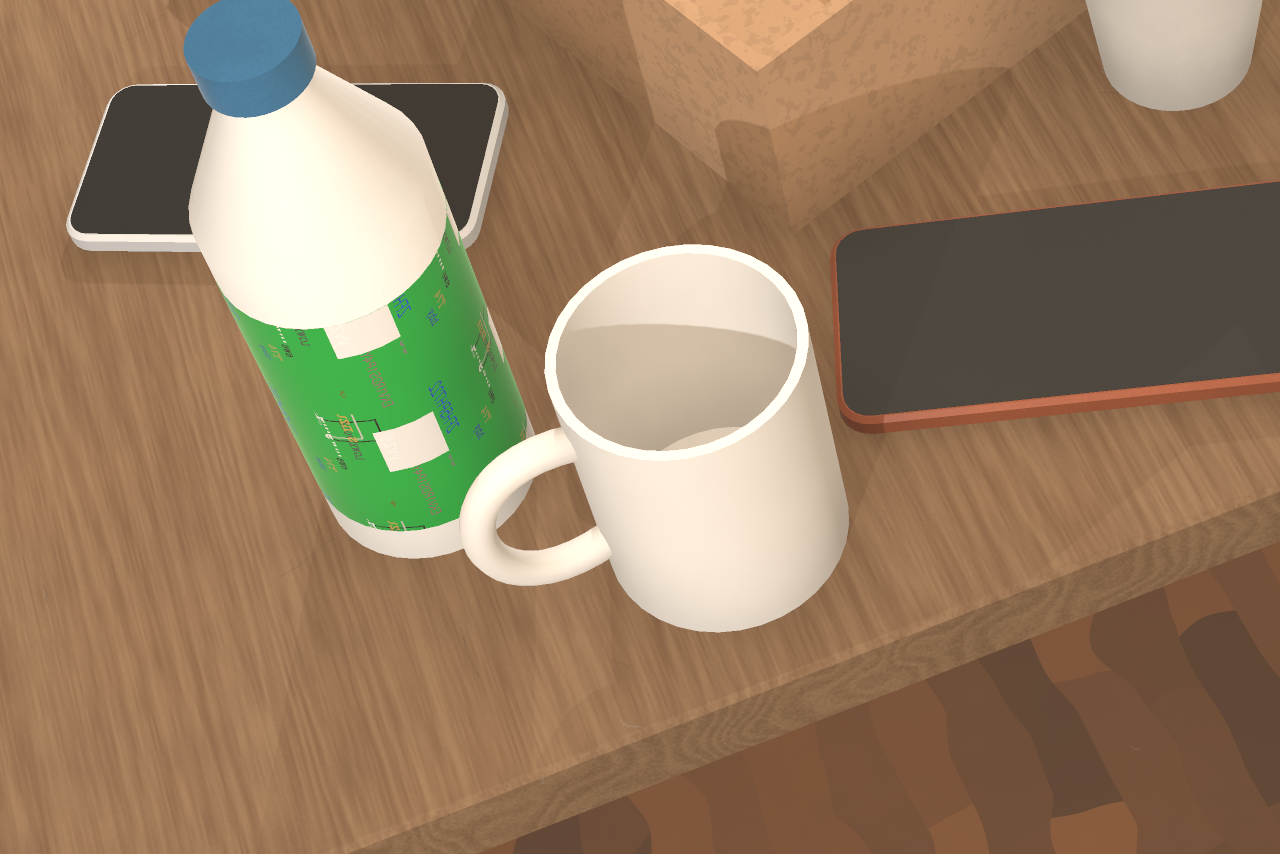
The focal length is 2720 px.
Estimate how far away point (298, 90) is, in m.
0.667
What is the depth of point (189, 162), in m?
0.896
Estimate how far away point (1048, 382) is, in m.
0.782
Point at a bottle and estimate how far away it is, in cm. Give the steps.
Position in the image: (348, 282)
Endpoints: (238, 326), (453, 218)
Span in pixels = sqrt((453 - 238)^2 + (326 - 218)^2) = 241 px
Actual span ≈ 6.4 cm
Distance = focal length * actual span / span in pixels = 2720 * 6.4 / 241 = 72.2 cm
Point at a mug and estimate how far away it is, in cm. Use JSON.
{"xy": [678, 388], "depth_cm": 78.2}
